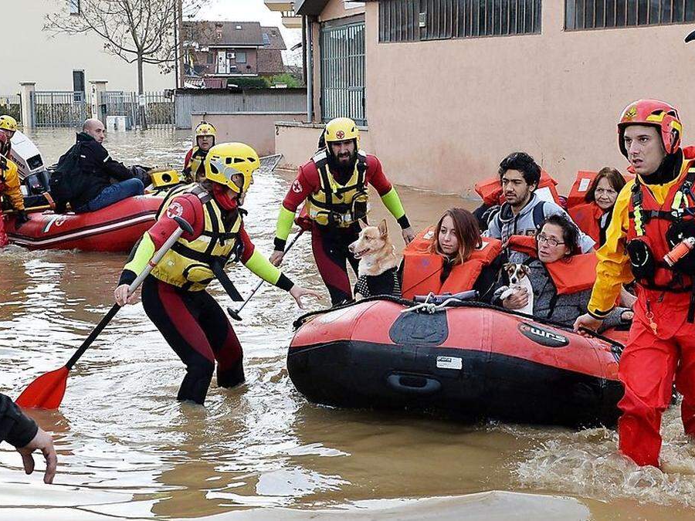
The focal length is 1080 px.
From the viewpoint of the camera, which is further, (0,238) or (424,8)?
(424,8)

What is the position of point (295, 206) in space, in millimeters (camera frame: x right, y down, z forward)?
(-379, -393, 7876)

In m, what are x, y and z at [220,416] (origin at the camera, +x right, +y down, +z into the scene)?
(-0.72, 0.88, 6.14)

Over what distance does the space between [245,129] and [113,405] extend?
2179 cm

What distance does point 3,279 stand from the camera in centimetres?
1092

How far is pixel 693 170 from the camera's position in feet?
15.3

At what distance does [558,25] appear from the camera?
46.4 ft

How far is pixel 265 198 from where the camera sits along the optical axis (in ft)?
58.1

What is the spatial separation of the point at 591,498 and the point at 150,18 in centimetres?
4278

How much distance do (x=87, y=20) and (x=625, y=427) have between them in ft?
148

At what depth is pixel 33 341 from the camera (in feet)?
26.7

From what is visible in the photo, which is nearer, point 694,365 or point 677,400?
point 694,365

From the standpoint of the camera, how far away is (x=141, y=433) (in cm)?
583

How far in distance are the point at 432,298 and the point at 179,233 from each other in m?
1.41

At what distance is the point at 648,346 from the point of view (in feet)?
15.6

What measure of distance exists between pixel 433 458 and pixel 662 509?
46.8 inches

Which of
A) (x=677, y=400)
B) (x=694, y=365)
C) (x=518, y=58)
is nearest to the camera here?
(x=694, y=365)

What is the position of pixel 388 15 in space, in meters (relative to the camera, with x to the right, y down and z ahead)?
(0.71, -4.27, 18.86)

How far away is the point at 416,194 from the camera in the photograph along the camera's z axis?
679 inches

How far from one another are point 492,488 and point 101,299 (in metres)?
5.82

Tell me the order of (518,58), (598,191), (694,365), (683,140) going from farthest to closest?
(518,58), (683,140), (598,191), (694,365)

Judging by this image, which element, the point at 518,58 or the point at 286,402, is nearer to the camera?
the point at 286,402

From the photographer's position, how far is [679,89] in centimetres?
1226
